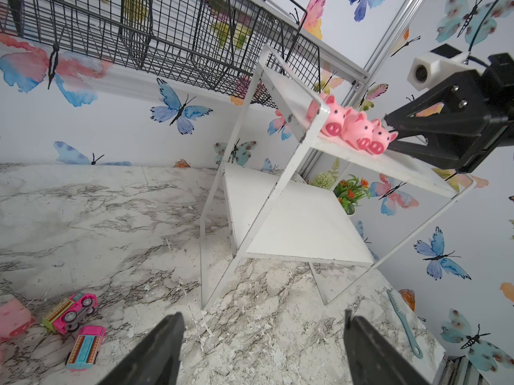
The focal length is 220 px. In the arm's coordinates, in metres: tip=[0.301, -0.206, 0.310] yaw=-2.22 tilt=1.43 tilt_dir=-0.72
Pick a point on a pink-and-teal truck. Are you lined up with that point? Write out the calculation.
Pink-and-teal truck: pixel (85, 346)
Spot straight below the gripper: below the picture
Error right in the picture ≈ -0.110 m
Error up in the picture ≈ 0.069 m
Picture right, in the arm's axes = (cos(yaw), sin(yaw)) = (cos(-2.22), sin(-2.22)) = (-0.605, -0.797)
Picture up, in the arm's axes = (-sin(yaw), cos(yaw)) = (0.797, -0.605)
Move = error right · picture right + error up · picture up = -0.110 · (-0.605, -0.797) + 0.069 · (0.797, -0.605) = (0.122, 0.046) m
New position = tip + move = (0.301, -0.206) + (0.122, 0.046) = (0.423, -0.160) m
Distance to move = √(0.122² + 0.046²) = 0.130 m
Lined up (within 0.02 m)? 0.130 ≥ 0.02, so no
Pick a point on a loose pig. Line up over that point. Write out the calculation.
Loose pig: pixel (9, 318)
Spot straight below the gripper: below the picture
Error right in the picture ≈ -0.199 m
Error up in the picture ≈ 0.084 m
Picture right, in the arm's axes = (cos(yaw), sin(yaw)) = (cos(-2.22), sin(-2.22)) = (-0.605, -0.797)
Picture up, in the arm's axes = (-sin(yaw), cos(yaw)) = (0.797, -0.605)
Move = error right · picture right + error up · picture up = -0.199 · (-0.605, -0.797) + 0.084 · (0.797, -0.605) = (0.187, 0.108) m
New position = tip + move = (0.301, -0.206) + (0.187, 0.108) = (0.488, -0.098) m
Distance to move = √(0.187² + 0.108²) = 0.216 m
Lined up to begin with (within 0.02 m)? 0.216 ≥ 0.02, so no
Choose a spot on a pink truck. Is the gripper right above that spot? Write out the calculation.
Pink truck: pixel (70, 311)
Spot straight below the gripper: below the picture
Error right in the picture ≈ -0.148 m
Error up in the picture ≈ 0.102 m
Picture right, in the arm's axes = (cos(yaw), sin(yaw)) = (cos(-2.22), sin(-2.22)) = (-0.605, -0.797)
Picture up, in the arm's axes = (-sin(yaw), cos(yaw)) = (0.797, -0.605)
Move = error right · picture right + error up · picture up = -0.148 · (-0.605, -0.797) + 0.102 · (0.797, -0.605) = (0.171, 0.056) m
New position = tip + move = (0.301, -0.206) + (0.171, 0.056) = (0.472, -0.150) m
Distance to move = √(0.171² + 0.056²) = 0.180 m
Lined up (within 0.02 m)? 0.180 ≥ 0.02, so no
